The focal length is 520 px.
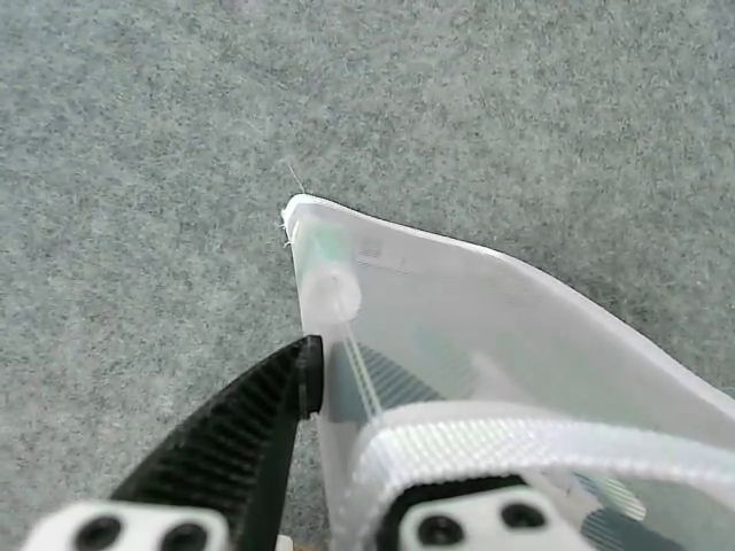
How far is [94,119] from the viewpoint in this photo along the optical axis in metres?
0.267

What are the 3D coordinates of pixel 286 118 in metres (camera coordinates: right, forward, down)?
(-0.037, 0.281, -0.082)

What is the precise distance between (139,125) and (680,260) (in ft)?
1.035

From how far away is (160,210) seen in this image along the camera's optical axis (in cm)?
27.1

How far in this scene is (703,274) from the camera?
0.315 m

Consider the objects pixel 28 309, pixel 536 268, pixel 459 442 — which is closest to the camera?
pixel 459 442

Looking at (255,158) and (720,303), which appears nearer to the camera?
(255,158)

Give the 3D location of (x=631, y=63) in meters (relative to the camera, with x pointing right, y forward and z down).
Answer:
(0.164, 0.311, -0.123)

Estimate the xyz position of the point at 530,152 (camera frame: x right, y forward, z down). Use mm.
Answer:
(101, 301, -68)

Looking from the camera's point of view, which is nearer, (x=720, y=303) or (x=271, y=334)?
(x=271, y=334)

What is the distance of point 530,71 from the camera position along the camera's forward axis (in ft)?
0.989

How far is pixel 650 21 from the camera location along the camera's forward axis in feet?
1.028

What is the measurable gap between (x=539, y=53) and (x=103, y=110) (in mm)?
241

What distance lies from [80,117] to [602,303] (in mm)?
301

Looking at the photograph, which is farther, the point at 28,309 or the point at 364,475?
the point at 28,309

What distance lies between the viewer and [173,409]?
27.0 cm

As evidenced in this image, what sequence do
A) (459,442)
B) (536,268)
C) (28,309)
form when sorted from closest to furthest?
(459,442) < (28,309) < (536,268)

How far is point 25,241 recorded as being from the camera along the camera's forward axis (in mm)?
261

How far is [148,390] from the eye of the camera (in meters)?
0.268

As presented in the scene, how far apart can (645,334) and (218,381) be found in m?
0.246

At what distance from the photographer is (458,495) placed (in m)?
0.080

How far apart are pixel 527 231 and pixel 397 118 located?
3.84 inches
